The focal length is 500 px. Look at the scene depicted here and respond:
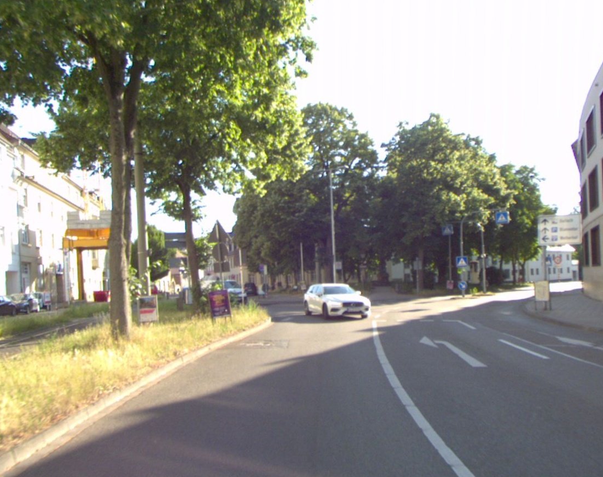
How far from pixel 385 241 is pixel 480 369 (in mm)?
39951

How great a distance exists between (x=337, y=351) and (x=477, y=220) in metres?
36.5

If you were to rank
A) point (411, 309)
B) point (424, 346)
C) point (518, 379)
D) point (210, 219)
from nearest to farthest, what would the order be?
point (518, 379) → point (424, 346) → point (210, 219) → point (411, 309)

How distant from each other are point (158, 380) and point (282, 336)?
273 inches

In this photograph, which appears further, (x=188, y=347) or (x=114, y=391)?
(x=188, y=347)

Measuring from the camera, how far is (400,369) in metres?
9.25

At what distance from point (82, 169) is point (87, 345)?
33.5 feet

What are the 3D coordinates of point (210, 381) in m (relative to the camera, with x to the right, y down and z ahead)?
(-1.57, 2.44, 8.31)

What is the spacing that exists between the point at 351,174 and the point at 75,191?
125ft

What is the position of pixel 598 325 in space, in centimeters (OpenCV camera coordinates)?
(909, 271, 1536)

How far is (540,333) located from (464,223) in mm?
32086

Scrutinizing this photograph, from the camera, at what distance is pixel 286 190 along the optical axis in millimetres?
40521

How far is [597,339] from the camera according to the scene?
13094mm

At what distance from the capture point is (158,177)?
762 inches

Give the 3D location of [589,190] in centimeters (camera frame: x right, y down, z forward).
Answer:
(1645, -266, 2946)

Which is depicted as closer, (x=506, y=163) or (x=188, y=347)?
(x=188, y=347)

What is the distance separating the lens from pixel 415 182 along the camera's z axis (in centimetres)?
4502

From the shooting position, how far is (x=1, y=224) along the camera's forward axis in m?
37.7

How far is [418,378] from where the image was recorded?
8.36m

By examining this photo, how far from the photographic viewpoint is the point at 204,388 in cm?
778

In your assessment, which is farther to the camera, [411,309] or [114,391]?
[411,309]

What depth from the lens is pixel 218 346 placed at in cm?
1232

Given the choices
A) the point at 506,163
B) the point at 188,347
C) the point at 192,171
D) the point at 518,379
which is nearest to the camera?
the point at 518,379
